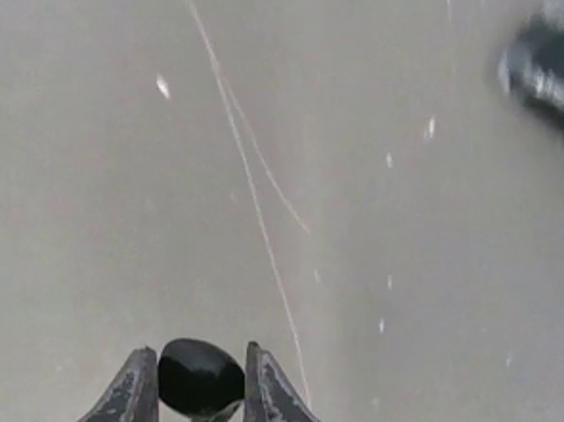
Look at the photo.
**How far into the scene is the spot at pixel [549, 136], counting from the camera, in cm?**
About 28.4cm.

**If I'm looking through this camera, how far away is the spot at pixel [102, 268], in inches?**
About 12.5in.

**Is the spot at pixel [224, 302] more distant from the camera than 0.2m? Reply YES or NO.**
YES.

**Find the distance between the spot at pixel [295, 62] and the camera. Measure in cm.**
About 31.2cm.

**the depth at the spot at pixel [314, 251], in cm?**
About 29.7cm.

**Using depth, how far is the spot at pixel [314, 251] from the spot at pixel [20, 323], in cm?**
About 13.5cm.

